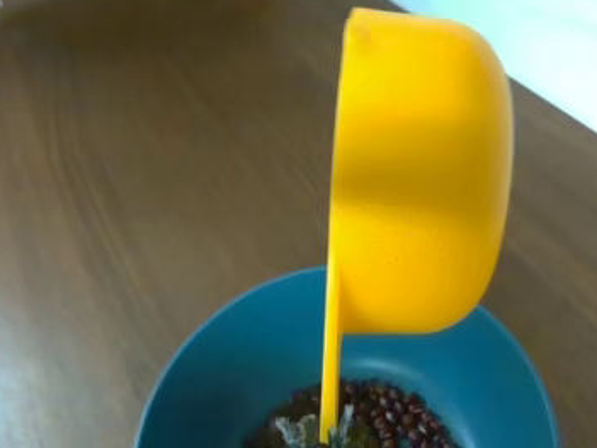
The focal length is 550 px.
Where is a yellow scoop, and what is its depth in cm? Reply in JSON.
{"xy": [424, 116], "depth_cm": 9.5}
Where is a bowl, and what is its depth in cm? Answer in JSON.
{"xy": [247, 360], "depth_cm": 28.5}
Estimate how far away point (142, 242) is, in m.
0.444
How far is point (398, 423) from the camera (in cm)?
28.2
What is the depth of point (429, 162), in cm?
9.5
